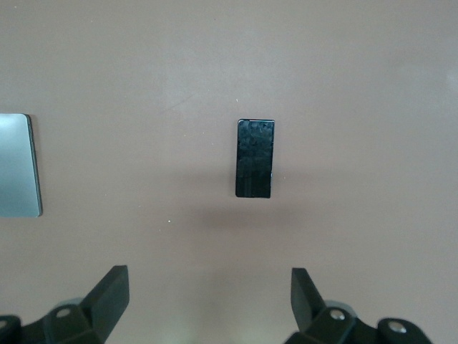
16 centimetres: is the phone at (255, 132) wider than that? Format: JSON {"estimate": false}
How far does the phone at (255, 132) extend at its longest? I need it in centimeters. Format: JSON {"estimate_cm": 15.7}
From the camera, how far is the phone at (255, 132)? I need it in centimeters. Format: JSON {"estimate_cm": 55.0}
